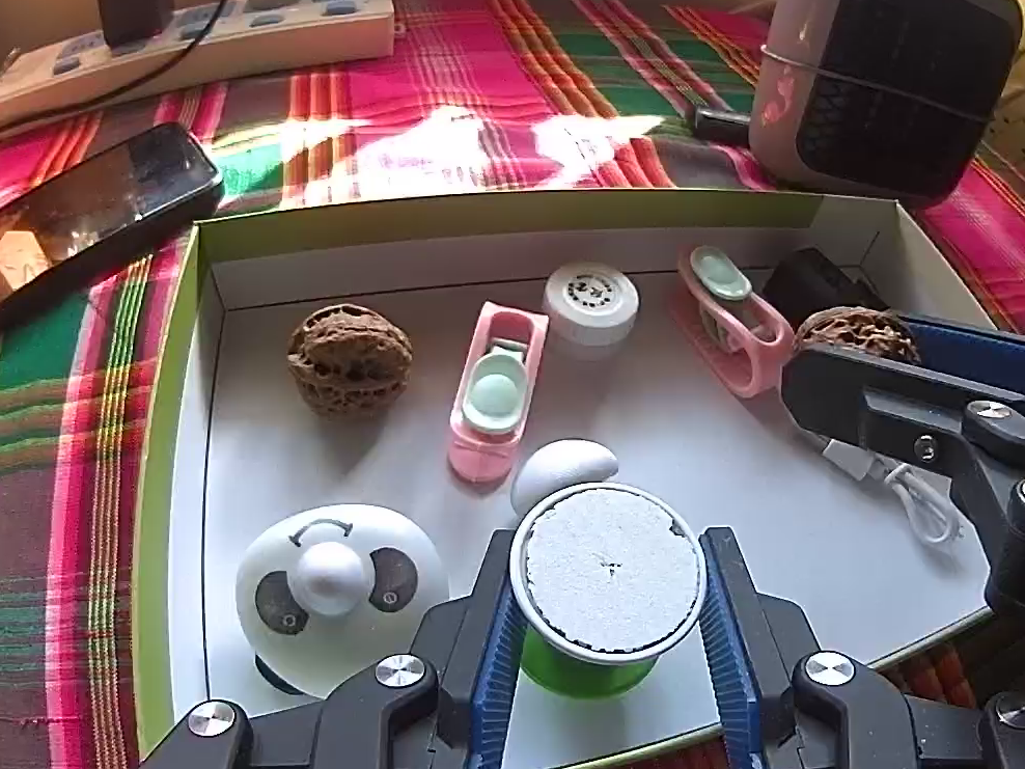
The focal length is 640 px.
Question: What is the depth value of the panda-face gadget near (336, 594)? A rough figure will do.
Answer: 11 cm

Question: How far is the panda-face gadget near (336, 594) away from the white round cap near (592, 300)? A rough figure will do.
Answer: 10 cm

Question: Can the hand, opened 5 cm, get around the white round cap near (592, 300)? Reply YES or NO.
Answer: YES

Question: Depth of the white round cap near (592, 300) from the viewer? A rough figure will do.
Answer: 18 cm

